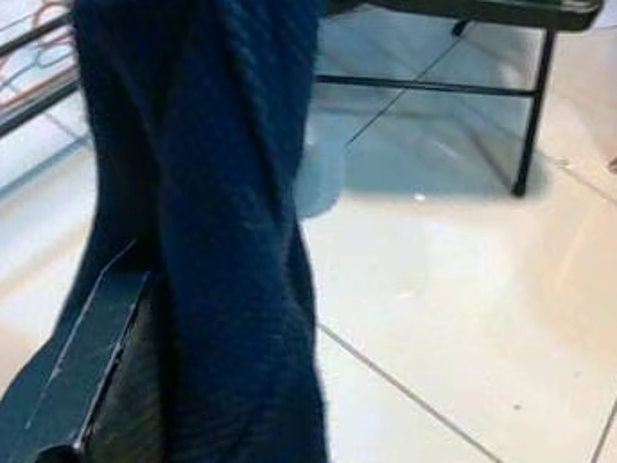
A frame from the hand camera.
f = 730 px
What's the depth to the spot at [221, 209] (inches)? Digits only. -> 3.1
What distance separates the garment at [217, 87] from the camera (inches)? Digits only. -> 2.8
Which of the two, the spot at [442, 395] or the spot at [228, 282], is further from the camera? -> spot at [442, 395]
